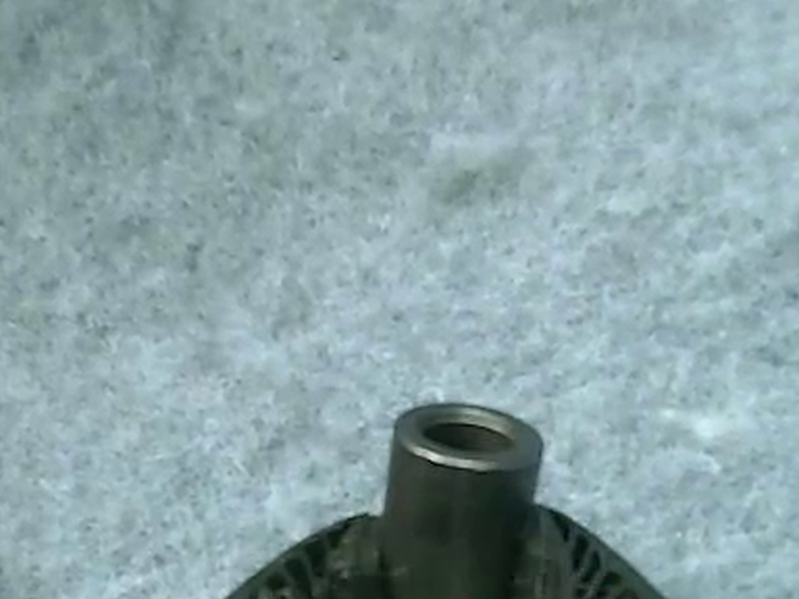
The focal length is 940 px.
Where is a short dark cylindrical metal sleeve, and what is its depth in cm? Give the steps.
Position in the image: (465, 464)
Endpoints: (380, 544), (515, 570)
Size in the image = sqrt((515 - 380)^2 + (570 - 544)^2) = 137 px
True size ≈ 1.7 cm
Depth = focal length * true size / size in the image = 940 * 1.7 / 137 = 11.7 cm
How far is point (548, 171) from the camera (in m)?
0.155
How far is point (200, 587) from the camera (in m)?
0.163
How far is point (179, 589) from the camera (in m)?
0.164
